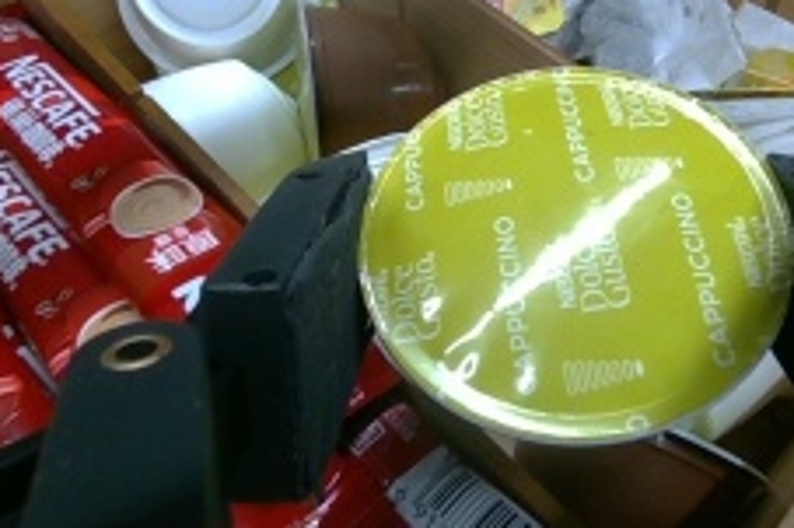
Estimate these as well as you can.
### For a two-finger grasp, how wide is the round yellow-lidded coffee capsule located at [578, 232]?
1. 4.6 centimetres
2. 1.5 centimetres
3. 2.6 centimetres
1

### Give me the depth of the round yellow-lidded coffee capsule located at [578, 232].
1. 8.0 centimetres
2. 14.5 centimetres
1

